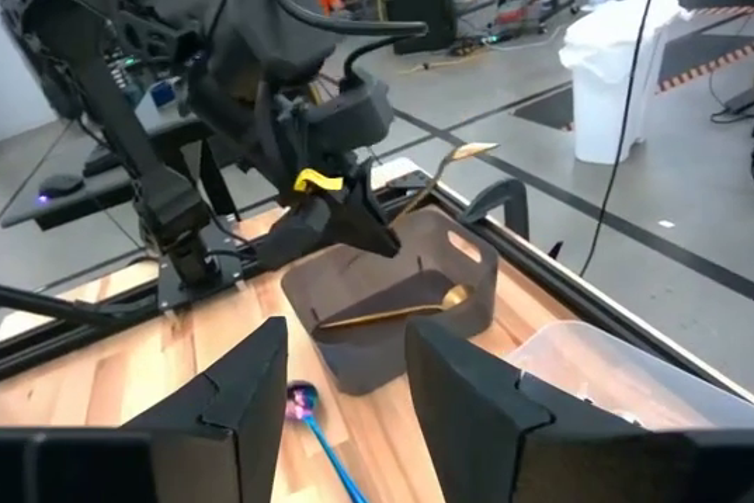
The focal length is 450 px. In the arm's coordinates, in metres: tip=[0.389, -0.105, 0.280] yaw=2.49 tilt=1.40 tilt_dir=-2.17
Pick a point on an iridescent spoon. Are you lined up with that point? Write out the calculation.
Iridescent spoon: at (302, 394)
Going straight down, the gripper lands: below the image
Error right in the image ~ -0.095 m
Error up in the image ~ 0.237 m
Image right, in the arm's axes = (cos(yaw), sin(yaw)) = (cos(2.49), sin(2.49)) = (-0.795, 0.606)
Image up, in the arm's axes = (-sin(yaw), cos(yaw)) = (-0.606, -0.795)
Move = error right * image right + error up * image up = -0.095 * (-0.795, 0.606) + 0.237 * (-0.606, -0.795) = (-0.068, -0.246) m
New position = tip + move = (0.389, -0.105) + (-0.068, -0.246) = (0.321, -0.351) m
Distance to move = sqrt((-0.068)**2 + (-0.246)**2) = 0.255 m
Lined up (within 0.02 m)? 0.255 >= 0.02, so no
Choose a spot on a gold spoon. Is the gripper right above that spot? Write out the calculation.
Gold spoon: at (364, 319)
Going straight down, the gripper lands: below the image
Error right in the image ~ -0.022 m
Error up in the image ~ 0.326 m
Image right, in the arm's axes = (cos(yaw), sin(yaw)) = (cos(2.49), sin(2.49)) = (-0.795, 0.606)
Image up, in the arm's axes = (-sin(yaw), cos(yaw)) = (-0.606, -0.795)
Move = error right * image right + error up * image up = -0.022 * (-0.795, 0.606) + 0.326 * (-0.606, -0.795) = (-0.180, -0.273) m
New position = tip + move = (0.389, -0.105) + (-0.180, -0.273) = (0.209, -0.378) m
Distance to move = sqrt((-0.180)**2 + (-0.273)**2) = 0.327 m
Lined up (within 0.02 m)? 0.327 >= 0.02, so no
